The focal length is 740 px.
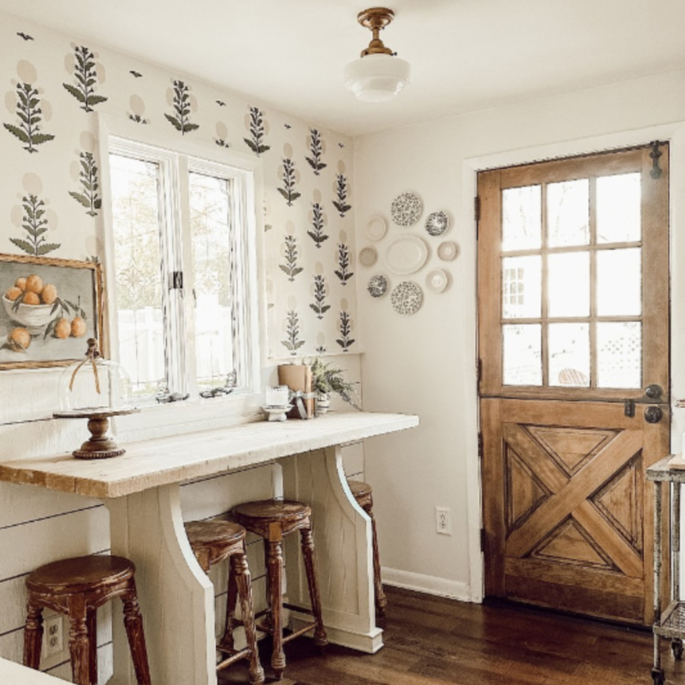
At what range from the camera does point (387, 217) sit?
13.0 feet

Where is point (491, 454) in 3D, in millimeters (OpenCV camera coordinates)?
(740, 557, 3703)

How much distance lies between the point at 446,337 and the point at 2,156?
2.20 metres

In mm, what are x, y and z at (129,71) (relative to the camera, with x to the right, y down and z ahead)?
(-813, -1033, 2836)

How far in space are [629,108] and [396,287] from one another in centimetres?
139

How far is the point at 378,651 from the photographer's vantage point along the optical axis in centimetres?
315

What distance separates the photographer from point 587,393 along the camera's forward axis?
3.44 metres

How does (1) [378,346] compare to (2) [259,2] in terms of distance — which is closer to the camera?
(2) [259,2]

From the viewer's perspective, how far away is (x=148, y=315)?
303 centimetres

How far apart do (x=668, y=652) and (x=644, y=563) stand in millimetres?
381

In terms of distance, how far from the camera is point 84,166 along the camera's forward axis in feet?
8.77

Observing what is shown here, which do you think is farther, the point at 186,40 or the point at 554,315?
the point at 554,315

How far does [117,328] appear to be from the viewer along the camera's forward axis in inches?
109

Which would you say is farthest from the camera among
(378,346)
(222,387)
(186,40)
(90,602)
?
(378,346)

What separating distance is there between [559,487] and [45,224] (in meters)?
2.52

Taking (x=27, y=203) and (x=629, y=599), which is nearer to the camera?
(x=27, y=203)

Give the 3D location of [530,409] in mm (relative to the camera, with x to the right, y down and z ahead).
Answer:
(905, 322, 3584)

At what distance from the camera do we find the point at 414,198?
3855 millimetres

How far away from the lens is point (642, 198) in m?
3.27

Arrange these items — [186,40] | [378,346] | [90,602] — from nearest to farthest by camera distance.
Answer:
[90,602] < [186,40] < [378,346]

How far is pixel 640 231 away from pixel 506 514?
148 cm

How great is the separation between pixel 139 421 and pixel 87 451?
42 cm

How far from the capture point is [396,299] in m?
3.94
